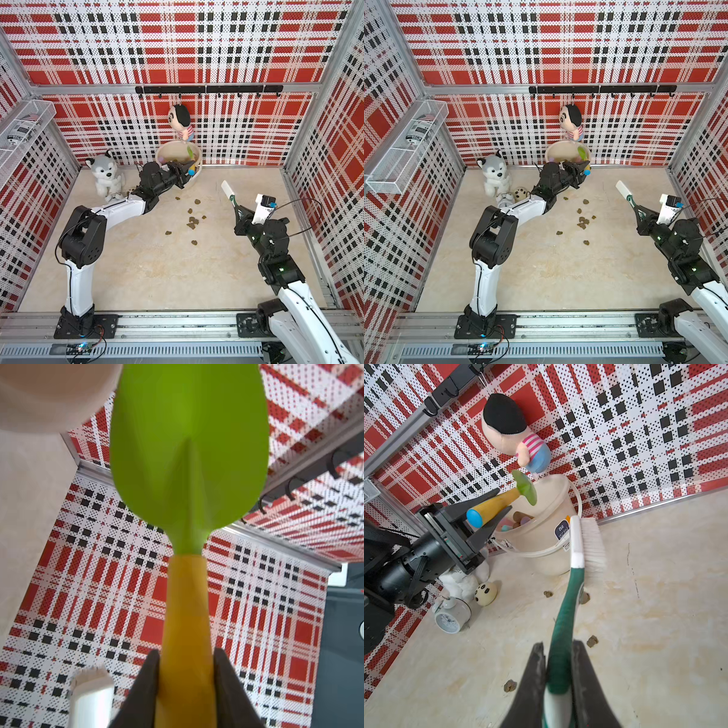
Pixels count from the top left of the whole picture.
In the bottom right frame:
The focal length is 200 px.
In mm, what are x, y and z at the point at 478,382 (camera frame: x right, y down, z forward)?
(-155, -356, 479)

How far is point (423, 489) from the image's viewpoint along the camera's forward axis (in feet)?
2.45

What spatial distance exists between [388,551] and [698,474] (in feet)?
2.12

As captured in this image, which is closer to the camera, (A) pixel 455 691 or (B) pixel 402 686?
(A) pixel 455 691

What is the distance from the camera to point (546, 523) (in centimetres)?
42.4

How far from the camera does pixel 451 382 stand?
0.46m

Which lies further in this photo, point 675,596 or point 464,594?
point 464,594

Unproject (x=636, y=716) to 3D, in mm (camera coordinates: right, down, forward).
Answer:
(122, 212, 270)

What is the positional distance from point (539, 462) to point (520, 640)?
37.8 centimetres

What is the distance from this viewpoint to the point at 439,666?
55.0 cm

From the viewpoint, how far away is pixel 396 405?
55.9 centimetres

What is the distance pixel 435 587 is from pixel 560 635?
0.94 m

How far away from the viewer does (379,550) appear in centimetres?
26.3

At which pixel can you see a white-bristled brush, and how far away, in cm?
(587, 540), 17.3 cm

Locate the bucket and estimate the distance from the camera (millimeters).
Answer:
[547,550], 444 millimeters

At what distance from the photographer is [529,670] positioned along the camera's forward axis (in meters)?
0.08

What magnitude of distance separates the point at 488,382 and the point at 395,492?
0.55m

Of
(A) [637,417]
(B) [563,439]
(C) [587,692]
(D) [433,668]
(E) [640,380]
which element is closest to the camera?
(C) [587,692]

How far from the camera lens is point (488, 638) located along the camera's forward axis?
523mm
